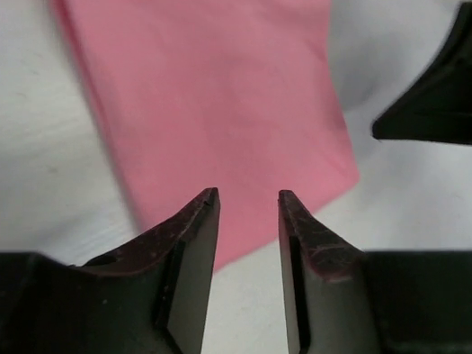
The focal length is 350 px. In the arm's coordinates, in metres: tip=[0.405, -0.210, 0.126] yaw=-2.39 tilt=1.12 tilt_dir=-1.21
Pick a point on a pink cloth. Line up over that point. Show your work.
Pink cloth: at (198, 34)
Where the gripper would land: (155, 194)
Error right in the picture ≈ 0.024 m
Error up in the picture ≈ 0.113 m
Picture right, in the arm's axes = (cos(yaw), sin(yaw)) = (cos(-2.39), sin(-2.39)) = (-0.731, -0.683)
Picture up, in the arm's axes = (-sin(yaw), cos(yaw)) = (0.683, -0.731)
Move = error right × picture right + error up × picture up = 0.024 × (-0.731, -0.683) + 0.113 × (0.683, -0.731) = (0.060, -0.099) m
Target = tip + move = (0.405, -0.210) + (0.060, -0.099) = (0.465, -0.309) m
Length of the move = √(0.060² + (-0.099)²) = 0.116 m
Already lined up (within 0.02 m)? 0.116 ≥ 0.02, so no
